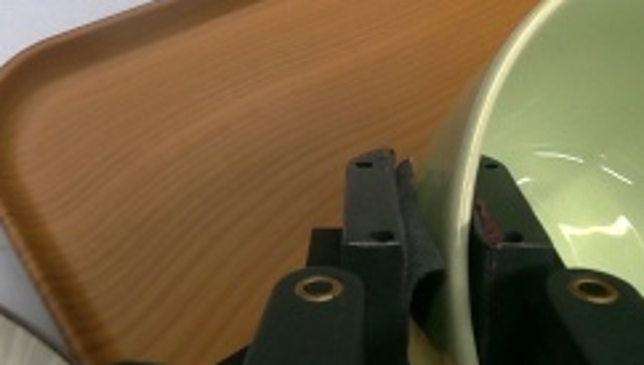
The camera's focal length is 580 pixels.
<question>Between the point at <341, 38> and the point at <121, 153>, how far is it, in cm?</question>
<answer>Around 8.7 centimeters, point to point.</answer>
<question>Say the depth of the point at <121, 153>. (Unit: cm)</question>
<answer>17.9 centimeters.</answer>
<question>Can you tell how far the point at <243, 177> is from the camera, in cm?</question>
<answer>Estimated at 18.6 centimeters.</answer>
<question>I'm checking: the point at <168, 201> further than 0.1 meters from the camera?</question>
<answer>Yes.</answer>
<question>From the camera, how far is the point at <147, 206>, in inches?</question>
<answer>That's 6.9 inches.</answer>
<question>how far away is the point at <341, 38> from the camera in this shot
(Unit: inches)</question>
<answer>Somewhere near 8.3 inches.</answer>
